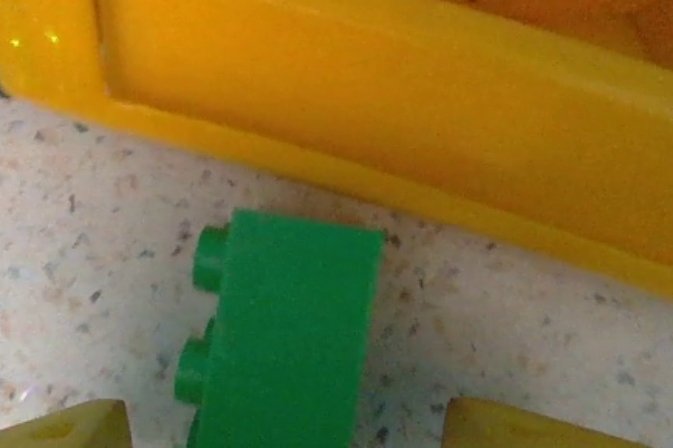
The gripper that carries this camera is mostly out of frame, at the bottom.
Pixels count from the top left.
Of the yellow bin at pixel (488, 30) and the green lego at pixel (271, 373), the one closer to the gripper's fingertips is the green lego.
